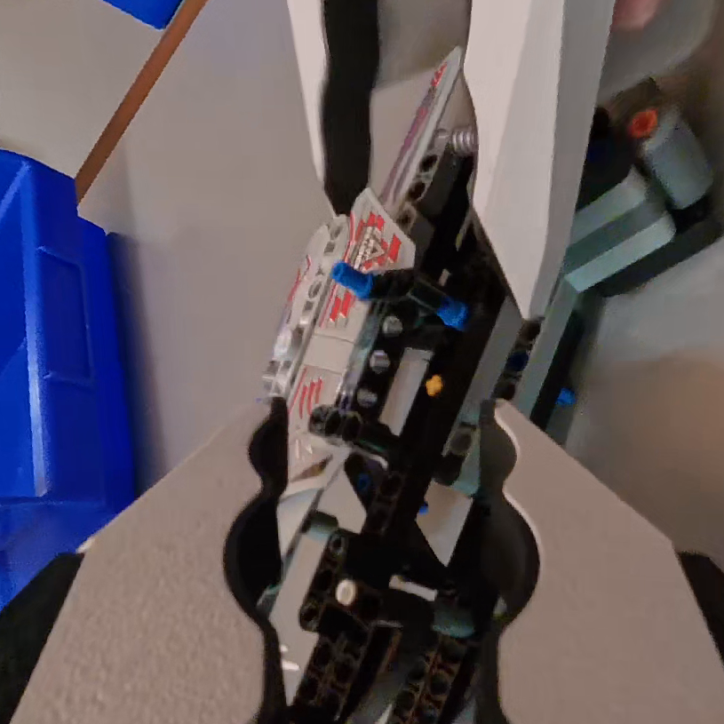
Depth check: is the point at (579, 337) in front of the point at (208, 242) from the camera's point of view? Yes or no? yes
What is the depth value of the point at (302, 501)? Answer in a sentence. Its depth is about 17.0 cm.
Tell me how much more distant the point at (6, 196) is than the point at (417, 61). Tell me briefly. Estimated 20.6 cm.
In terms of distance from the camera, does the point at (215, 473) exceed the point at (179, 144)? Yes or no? no
